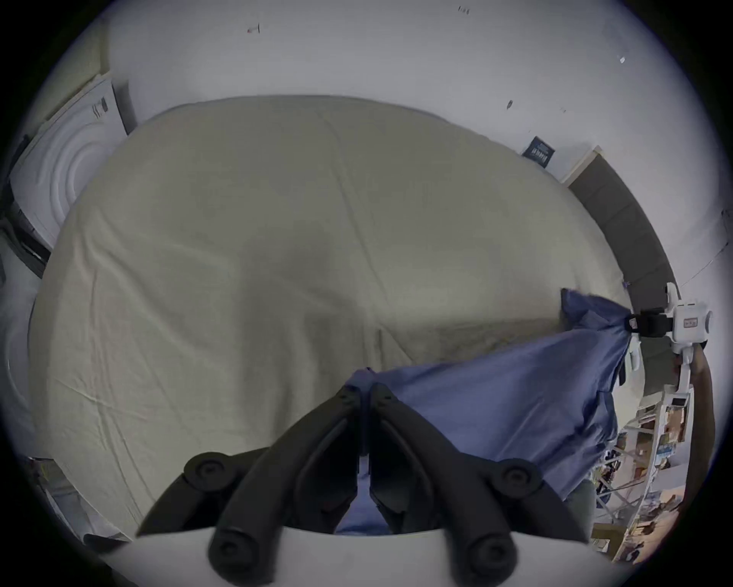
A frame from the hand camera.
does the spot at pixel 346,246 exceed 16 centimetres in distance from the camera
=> yes
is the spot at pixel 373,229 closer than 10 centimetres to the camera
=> no
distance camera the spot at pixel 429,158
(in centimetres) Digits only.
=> 40
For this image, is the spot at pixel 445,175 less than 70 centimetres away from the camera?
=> yes
